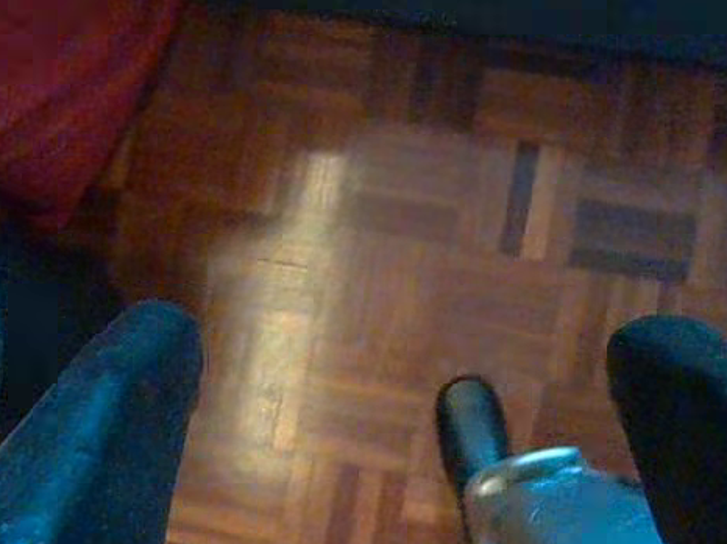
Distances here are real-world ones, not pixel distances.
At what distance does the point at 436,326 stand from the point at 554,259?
5.48 inches

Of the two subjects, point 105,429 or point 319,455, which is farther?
point 319,455

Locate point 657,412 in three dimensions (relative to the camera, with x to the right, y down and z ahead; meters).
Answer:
(0.041, 0.020, 0.087)

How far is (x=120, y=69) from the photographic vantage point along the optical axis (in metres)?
0.610

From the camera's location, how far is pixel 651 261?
63.9 cm

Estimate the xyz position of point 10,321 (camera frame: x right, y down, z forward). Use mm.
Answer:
(-244, 35, 428)

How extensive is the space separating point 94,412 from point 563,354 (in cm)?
61.8

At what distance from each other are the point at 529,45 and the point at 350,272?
298mm

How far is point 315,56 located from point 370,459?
0.425 meters

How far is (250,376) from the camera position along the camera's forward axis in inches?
26.05

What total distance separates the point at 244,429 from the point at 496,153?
1.286ft

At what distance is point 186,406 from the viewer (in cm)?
9.3

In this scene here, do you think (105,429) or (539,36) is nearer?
(105,429)

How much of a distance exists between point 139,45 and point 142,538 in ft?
2.082

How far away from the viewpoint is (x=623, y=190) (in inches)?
25.36

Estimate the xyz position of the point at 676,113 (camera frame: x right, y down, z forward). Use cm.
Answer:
(31.8, -16.2, 64.6)

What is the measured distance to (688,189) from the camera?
25.25 inches

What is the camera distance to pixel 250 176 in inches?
26.41

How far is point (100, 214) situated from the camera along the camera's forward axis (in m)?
0.681

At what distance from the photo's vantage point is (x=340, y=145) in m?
0.665

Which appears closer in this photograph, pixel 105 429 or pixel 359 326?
pixel 105 429
